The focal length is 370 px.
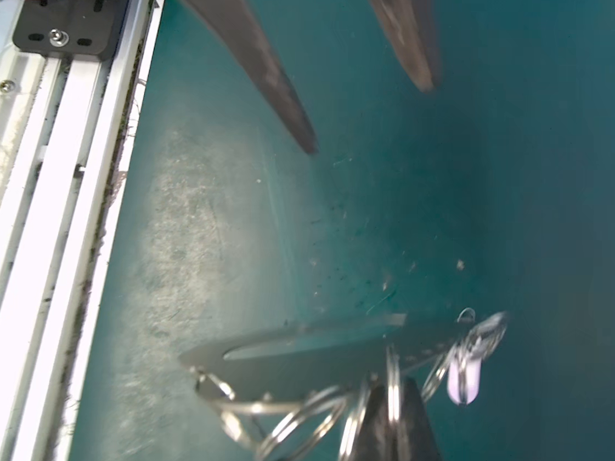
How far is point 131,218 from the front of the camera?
0.31 meters

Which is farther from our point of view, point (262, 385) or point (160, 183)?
point (160, 183)

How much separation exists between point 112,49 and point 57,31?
0.120ft

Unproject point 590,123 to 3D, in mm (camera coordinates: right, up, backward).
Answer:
(262, 92, -289)

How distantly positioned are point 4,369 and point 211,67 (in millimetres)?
241

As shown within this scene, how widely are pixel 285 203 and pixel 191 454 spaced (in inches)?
6.55

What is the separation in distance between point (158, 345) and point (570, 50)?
1.395ft

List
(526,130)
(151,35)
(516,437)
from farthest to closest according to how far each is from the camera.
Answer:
(151,35)
(526,130)
(516,437)

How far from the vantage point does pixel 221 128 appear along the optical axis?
313 millimetres

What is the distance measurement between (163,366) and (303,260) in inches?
4.43

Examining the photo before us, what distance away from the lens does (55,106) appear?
13.21 inches

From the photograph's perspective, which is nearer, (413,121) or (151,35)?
(413,121)

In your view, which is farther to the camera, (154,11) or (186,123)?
(154,11)

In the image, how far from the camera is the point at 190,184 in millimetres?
307

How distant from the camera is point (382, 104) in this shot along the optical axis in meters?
0.31

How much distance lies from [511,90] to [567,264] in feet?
0.50

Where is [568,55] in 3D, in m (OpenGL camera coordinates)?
(0.253, 0.159, -0.301)

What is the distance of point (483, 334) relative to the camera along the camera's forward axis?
0.27m

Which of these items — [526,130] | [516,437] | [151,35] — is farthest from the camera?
[151,35]

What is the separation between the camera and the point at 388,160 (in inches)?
11.71

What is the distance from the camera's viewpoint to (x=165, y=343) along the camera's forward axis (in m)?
0.29

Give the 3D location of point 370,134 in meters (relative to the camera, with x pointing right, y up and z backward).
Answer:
(0.055, 0.077, -0.302)

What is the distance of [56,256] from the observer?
0.31 m
